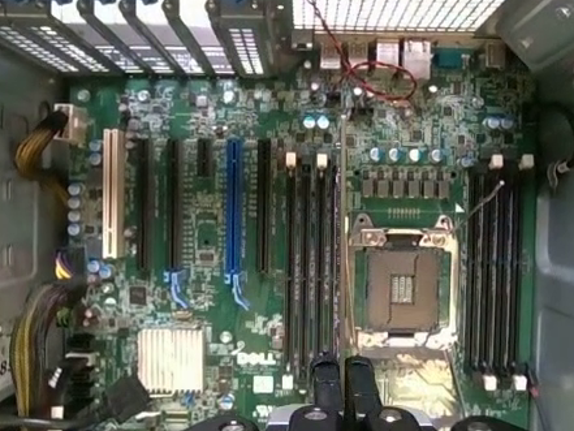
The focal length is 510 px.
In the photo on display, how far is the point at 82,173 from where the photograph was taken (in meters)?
0.356

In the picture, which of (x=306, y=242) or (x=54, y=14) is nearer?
(x=54, y=14)

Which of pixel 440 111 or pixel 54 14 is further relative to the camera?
pixel 440 111

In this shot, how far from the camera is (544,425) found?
1.066 ft

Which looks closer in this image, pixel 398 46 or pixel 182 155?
pixel 398 46

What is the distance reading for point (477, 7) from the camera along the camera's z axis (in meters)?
0.275

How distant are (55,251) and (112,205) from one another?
2.00 inches

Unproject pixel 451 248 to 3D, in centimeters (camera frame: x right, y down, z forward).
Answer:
(11.3, 2.2, 34.9)

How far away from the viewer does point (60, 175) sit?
350 mm

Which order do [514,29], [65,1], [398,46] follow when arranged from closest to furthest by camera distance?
1. [65,1]
2. [514,29]
3. [398,46]

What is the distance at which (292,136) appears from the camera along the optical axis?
353 mm

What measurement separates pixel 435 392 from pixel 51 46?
0.326 metres

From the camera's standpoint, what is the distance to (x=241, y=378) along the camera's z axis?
35.4 cm

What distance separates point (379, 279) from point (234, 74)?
0.557 feet

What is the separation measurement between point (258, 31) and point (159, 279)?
181mm

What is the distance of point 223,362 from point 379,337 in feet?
0.359

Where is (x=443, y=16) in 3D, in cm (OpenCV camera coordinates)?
(8.8, -11.2, 28.8)

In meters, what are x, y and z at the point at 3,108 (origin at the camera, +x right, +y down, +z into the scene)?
(-0.161, -0.061, 0.294)

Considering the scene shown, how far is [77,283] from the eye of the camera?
0.295 metres

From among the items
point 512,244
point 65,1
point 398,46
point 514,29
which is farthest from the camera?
point 512,244

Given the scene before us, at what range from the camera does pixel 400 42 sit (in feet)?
1.065

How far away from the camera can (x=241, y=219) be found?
353 millimetres

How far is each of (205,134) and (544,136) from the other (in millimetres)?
229
